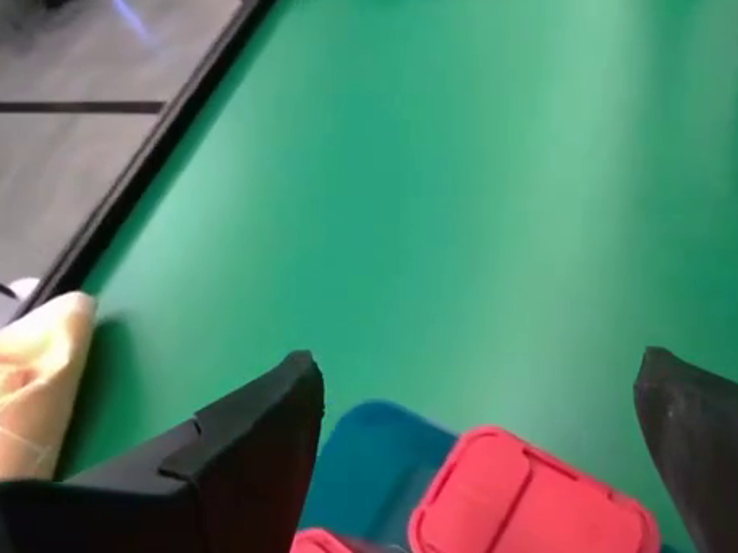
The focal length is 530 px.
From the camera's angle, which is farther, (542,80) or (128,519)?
(542,80)

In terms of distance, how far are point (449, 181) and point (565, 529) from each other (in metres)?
0.251

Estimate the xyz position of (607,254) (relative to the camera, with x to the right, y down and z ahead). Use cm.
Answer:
(13.4, -1.2, 28.0)

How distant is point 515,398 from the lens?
0.260m

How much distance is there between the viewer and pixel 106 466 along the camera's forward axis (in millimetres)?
65

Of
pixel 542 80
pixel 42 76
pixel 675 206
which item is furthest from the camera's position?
pixel 42 76

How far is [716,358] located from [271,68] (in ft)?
1.452

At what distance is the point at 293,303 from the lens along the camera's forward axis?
34.8 centimetres

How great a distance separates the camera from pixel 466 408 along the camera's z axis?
268mm

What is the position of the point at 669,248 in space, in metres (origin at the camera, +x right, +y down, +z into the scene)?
(0.164, -0.016, 0.269)

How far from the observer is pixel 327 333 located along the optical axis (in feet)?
1.069

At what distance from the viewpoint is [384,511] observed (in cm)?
25.7

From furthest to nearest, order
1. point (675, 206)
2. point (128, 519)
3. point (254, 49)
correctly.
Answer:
point (254, 49), point (675, 206), point (128, 519)

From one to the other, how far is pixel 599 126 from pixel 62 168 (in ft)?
7.962

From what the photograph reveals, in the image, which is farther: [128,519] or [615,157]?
[615,157]

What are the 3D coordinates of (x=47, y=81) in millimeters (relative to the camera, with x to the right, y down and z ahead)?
(-1580, -966, 2800)

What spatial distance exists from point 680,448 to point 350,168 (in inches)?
13.28

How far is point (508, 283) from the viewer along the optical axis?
0.296 m

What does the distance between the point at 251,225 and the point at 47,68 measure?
10.149ft

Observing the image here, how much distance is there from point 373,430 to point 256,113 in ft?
1.027

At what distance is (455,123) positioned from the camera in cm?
37.9

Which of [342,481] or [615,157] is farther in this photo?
[615,157]

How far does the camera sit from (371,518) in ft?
0.846
